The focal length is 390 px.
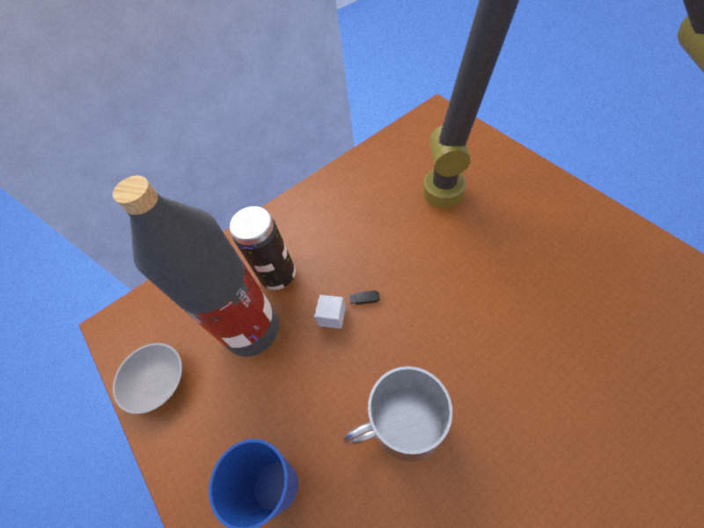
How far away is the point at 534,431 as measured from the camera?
47.9 cm

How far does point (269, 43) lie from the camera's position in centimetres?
90.1

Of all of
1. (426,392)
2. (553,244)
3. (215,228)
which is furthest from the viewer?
(553,244)

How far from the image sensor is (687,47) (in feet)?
1.148

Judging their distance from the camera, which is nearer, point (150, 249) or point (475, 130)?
point (150, 249)

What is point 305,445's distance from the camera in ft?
1.635

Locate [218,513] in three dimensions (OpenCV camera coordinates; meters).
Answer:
(-0.130, 0.244, 0.381)

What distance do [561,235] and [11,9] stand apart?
928 mm

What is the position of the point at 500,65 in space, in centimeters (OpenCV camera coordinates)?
(86.4, -115.6, 227.2)

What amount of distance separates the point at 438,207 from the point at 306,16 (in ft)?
1.973

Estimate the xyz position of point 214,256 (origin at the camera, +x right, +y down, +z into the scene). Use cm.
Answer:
(-13.6, -0.7, 38.6)

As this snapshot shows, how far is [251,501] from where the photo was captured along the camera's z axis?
0.455 m

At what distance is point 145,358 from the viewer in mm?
570

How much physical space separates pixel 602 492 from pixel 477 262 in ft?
1.056

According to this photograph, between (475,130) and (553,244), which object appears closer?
(553,244)

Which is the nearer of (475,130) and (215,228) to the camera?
(215,228)

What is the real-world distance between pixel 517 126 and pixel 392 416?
6.309 ft

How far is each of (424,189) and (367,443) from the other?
40.7cm

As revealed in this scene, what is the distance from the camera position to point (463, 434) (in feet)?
1.595

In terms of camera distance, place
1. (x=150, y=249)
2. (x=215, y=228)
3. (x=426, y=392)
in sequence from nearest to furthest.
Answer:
(x=150, y=249) → (x=215, y=228) → (x=426, y=392)

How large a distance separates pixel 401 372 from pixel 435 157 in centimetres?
32.2

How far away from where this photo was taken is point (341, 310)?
1.829 feet

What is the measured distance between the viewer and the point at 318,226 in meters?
0.678
